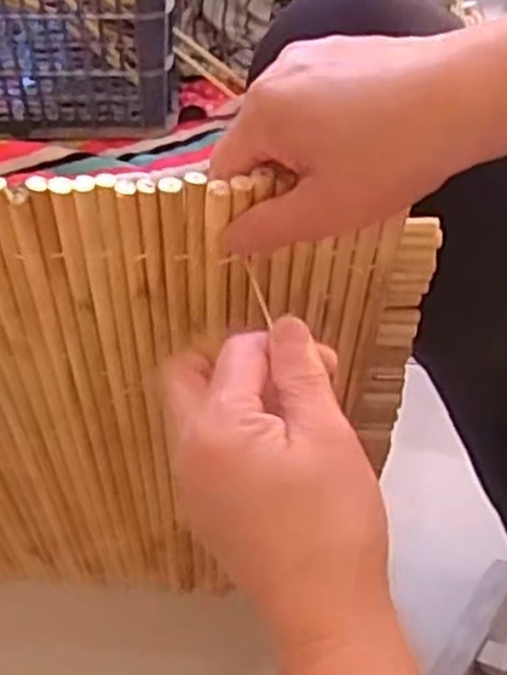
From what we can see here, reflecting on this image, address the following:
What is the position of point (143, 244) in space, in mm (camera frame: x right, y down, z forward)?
(-51, -42, 366)

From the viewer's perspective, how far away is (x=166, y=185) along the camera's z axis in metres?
0.343

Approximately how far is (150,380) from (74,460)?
0.111m

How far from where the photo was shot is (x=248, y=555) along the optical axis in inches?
11.31

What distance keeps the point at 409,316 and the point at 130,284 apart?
147 millimetres

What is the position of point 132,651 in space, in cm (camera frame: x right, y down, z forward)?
(-12.8, 32.7, 83.8)

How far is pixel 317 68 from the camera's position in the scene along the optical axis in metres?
0.315

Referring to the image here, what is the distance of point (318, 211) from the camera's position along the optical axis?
1.054ft

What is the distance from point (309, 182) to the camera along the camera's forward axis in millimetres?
318

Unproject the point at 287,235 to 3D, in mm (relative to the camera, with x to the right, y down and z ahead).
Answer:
(13, -41, 336)

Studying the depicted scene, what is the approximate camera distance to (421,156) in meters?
0.300

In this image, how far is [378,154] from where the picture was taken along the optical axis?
301mm

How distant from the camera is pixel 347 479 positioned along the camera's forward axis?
0.287 meters

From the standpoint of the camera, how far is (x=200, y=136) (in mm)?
1014
